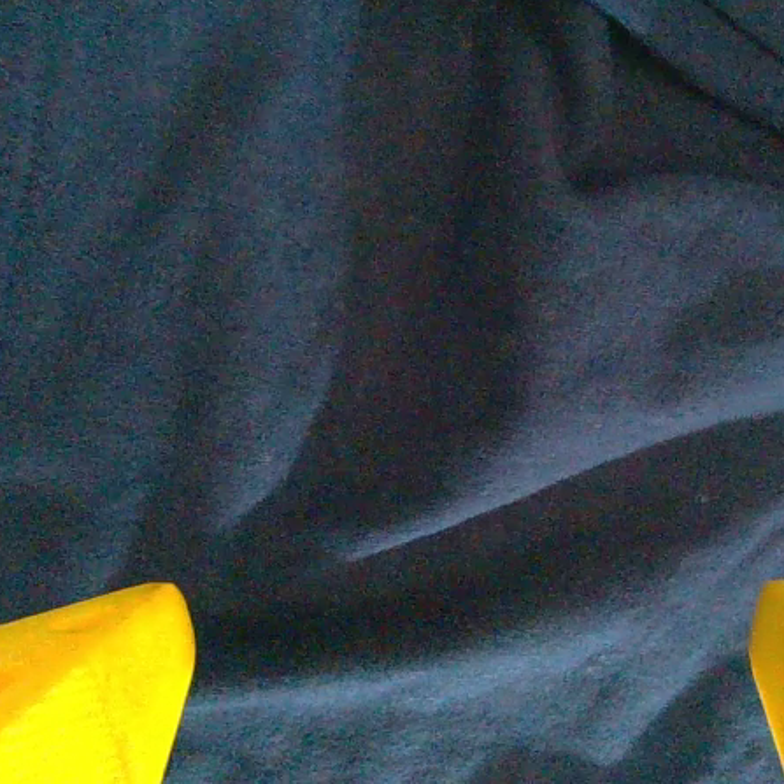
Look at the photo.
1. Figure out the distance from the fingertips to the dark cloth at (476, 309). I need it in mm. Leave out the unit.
66
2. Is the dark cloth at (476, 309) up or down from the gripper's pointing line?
up
